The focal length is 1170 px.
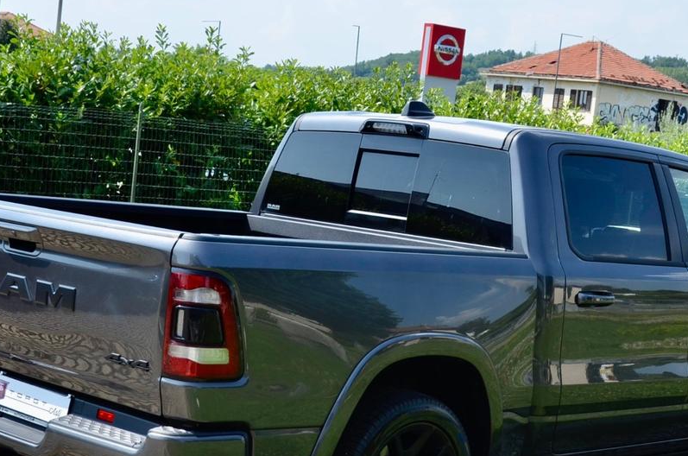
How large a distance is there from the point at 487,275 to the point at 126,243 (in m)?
1.55

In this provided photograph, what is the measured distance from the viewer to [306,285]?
420 cm

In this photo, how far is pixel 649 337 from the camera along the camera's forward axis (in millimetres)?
5623

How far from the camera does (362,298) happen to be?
439 centimetres

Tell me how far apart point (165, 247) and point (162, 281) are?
116mm

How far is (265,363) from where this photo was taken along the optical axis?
408 centimetres

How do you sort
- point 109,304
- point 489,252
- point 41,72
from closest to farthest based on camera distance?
point 109,304 → point 489,252 → point 41,72

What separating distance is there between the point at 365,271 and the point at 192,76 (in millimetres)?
9266

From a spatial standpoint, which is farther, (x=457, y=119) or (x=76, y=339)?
(x=457, y=119)

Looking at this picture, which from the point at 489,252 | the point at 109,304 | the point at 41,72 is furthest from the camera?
the point at 41,72

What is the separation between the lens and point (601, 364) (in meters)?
5.39

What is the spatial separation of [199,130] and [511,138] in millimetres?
8098

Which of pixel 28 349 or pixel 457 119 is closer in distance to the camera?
pixel 28 349

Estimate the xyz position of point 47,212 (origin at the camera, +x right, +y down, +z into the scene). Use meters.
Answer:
(-1.11, -0.06, 4.48)

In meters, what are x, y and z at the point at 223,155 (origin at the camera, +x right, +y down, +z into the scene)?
(-1.36, -0.82, 13.32)

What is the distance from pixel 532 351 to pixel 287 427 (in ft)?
4.51

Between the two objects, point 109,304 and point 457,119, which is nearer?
point 109,304

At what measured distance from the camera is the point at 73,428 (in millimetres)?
4171

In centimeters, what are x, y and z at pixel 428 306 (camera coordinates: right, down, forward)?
(33, 31, 461)

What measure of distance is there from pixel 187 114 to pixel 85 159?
1570 mm

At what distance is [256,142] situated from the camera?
44.6 feet

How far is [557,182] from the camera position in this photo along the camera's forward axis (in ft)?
17.5

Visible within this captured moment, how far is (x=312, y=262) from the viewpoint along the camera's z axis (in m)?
4.23
